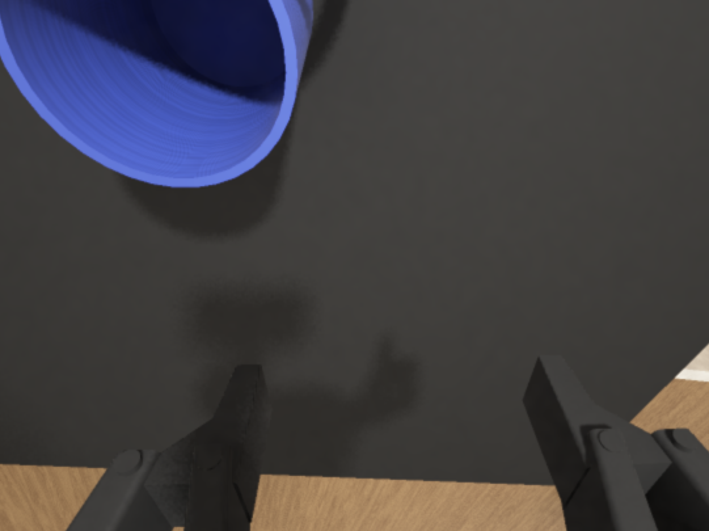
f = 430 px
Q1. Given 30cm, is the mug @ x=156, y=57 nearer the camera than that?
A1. Yes.

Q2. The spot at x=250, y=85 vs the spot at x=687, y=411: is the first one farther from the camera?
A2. No.

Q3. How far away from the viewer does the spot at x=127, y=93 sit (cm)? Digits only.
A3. 15.6

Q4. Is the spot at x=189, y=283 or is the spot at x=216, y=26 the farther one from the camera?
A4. spot at x=189, y=283

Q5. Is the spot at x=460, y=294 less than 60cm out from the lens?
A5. Yes.

